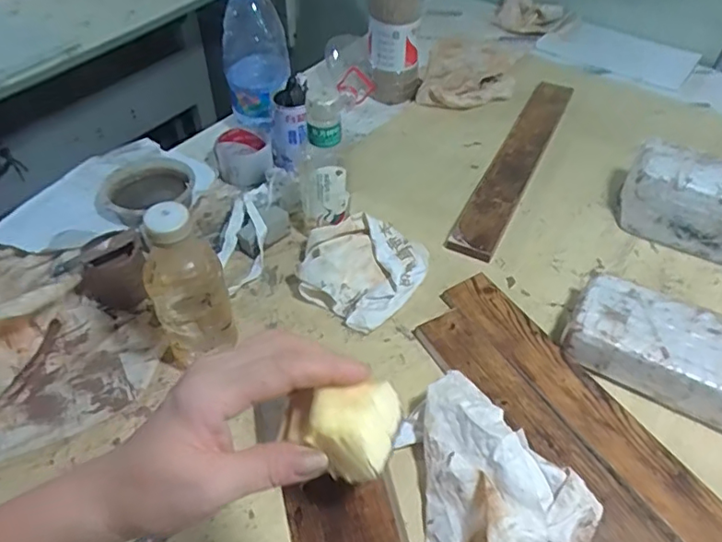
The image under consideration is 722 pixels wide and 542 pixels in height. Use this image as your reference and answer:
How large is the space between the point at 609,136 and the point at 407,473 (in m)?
0.650

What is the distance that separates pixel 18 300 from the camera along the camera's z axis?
598 millimetres

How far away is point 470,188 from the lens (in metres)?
0.870

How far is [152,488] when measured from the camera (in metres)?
0.264

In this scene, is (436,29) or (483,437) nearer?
(483,437)

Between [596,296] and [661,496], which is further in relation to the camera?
[596,296]

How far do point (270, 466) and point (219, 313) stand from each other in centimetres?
35.0

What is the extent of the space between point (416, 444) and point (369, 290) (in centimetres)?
19.8

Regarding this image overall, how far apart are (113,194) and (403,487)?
579 mm

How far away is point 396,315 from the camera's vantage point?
2.254 feet

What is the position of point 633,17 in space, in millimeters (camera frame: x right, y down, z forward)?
(542, -504, 1162)

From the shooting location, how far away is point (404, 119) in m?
0.980

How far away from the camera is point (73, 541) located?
281 mm

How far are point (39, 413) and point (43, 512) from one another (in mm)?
363

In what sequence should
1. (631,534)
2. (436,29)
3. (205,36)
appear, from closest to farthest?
1. (631,534)
2. (436,29)
3. (205,36)

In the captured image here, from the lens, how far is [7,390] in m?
0.615

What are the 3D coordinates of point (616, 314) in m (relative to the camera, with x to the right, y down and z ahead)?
(0.275, 0.047, 0.627)

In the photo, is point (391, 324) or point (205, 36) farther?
point (205, 36)

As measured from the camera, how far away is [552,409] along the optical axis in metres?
0.597

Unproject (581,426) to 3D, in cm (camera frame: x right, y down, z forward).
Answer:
(22.2, 15.6, 58.6)

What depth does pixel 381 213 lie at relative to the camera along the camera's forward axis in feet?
2.657

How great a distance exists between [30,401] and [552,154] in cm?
77.1

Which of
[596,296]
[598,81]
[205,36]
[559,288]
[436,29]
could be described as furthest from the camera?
[205,36]
